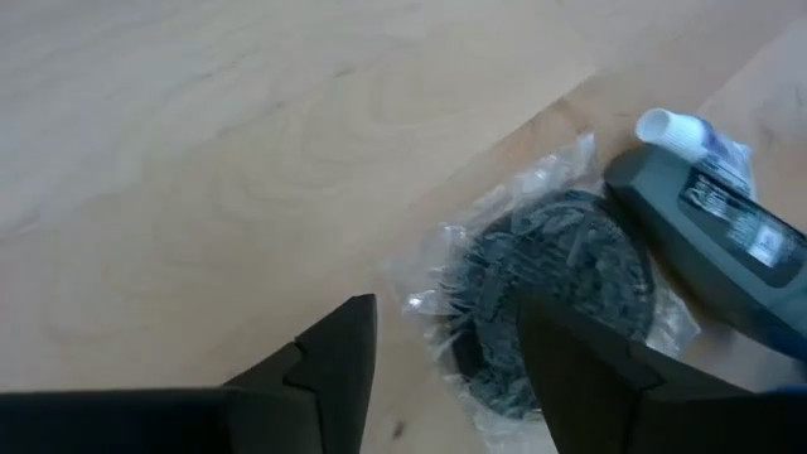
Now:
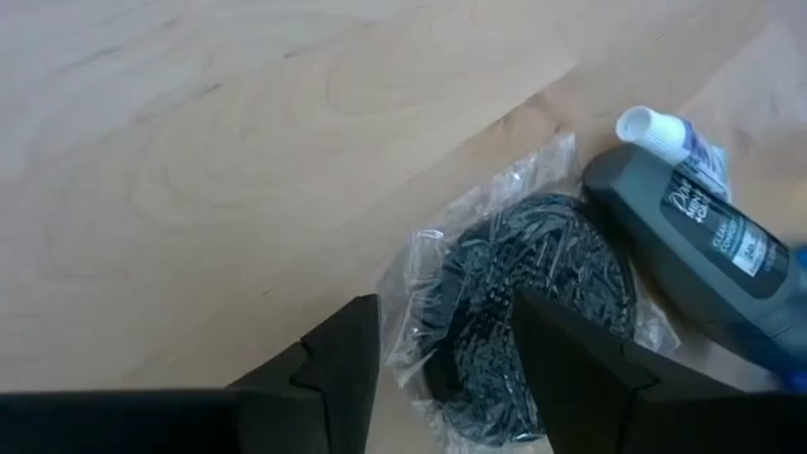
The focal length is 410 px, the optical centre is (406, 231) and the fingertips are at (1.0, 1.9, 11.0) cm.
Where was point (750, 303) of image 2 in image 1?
[768, 292]
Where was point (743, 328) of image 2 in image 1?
[762, 316]
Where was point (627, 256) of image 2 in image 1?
[645, 247]
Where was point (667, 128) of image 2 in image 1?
[685, 128]
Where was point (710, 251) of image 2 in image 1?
[727, 243]
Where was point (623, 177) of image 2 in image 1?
[642, 174]
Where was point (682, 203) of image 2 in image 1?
[699, 198]
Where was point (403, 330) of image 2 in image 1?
[433, 311]
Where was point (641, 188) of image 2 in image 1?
[659, 185]
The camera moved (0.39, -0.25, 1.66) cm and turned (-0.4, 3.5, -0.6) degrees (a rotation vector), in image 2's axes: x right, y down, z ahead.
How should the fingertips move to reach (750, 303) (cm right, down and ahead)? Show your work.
Match in image 1: (768, 292)
Lens distortion: small
Without the rotation = (768, 292) rotated by (0.4, -3.5, 0.6) degrees = (725, 290)
Shift in x = 725 - 750 = -25 px
Pixels from centre = 725 - 406 = 319 px
Depth = (focal length · move right - pixels from centre · move ahead) / shift = (410 · 0.39 - 319 · 1.66) / (-25) = (159.9 - 529.54) / (-25) = -369.64 / (-25) = 14.8 cm
Right of the camera ≈ 12.6 cm
Down from the camera ≈ 2.6 cm
Offset = (right, down, depth) - fingertips = (12.6, 2.6, 14.8) - (1.0, 1.9, 11.0) = (11.6, 0.7, 3.8) cm
Between the fingers? no
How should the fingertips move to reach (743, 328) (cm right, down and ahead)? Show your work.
Match in image 1: (762, 316)
Lens distortion: small
Without the rotation = (762, 316) rotated by (0.4, -3.5, 0.6) degrees = (719, 312)
Shift in x = 719 - 743 = -24 px
Pixels from centre = 719 - 406 = 313 px
Depth = (focal length · move right - pixels from centre · move ahead) / shift = (410 · 0.39 - 313 · 1.66) / (-24) = (159.9 - 519.58) / (-24) = -359.68 / (-24) = 15.0 cm
Right of the camera ≈ 12.5 cm
Down from the camera ≈ 3.6 cm
Offset = (right, down, depth) - fingertips = (12.5, 3.6, 15.0) - (1.0, 1.9, 11.0) = (11.5, 1.7, 4.0) cm
Between the fingers? no
